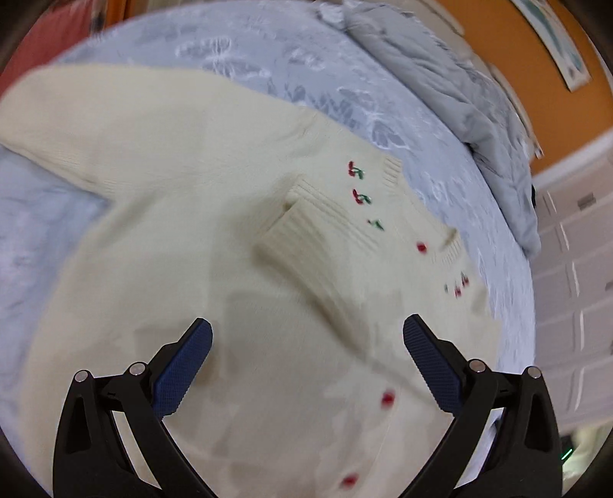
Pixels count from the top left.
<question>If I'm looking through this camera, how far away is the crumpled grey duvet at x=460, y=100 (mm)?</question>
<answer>The camera is 602 mm from the crumpled grey duvet at x=460, y=100.</answer>
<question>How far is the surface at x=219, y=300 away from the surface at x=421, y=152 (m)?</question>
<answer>Best guess: 0.414 m.</answer>
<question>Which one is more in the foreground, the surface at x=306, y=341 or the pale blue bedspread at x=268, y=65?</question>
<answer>The surface at x=306, y=341, it seems.</answer>
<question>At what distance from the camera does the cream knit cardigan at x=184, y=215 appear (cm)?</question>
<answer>Its depth is about 13.2 cm.</answer>
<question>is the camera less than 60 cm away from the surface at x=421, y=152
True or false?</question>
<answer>True.</answer>
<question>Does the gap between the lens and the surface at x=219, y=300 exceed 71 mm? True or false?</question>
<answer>True.</answer>
